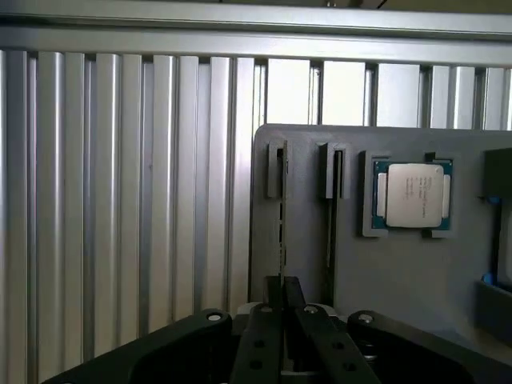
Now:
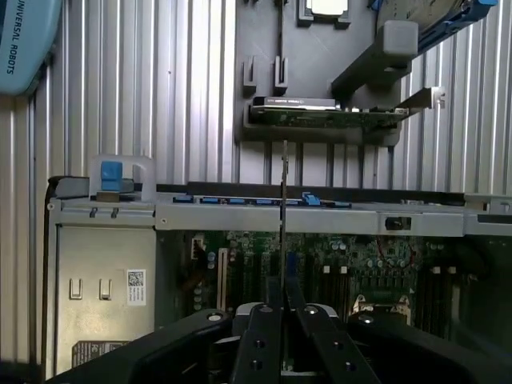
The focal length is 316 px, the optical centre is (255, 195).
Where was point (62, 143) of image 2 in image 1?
out of view
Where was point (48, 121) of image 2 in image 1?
out of view
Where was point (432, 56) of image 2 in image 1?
out of view
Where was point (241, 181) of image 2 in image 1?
out of view
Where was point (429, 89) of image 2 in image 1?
out of view
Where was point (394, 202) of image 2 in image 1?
out of view
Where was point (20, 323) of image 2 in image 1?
out of view
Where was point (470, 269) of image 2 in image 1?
out of view
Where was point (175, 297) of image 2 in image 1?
out of view
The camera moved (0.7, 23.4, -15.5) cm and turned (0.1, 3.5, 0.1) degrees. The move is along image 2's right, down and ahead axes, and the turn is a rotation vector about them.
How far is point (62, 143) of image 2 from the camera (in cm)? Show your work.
Same point in image 1: out of view, so can't triangulate
Depth ≈ 36.5 cm
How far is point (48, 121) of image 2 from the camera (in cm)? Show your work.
Same point in image 1: out of view, so can't triangulate
Depth ≈ 36.4 cm
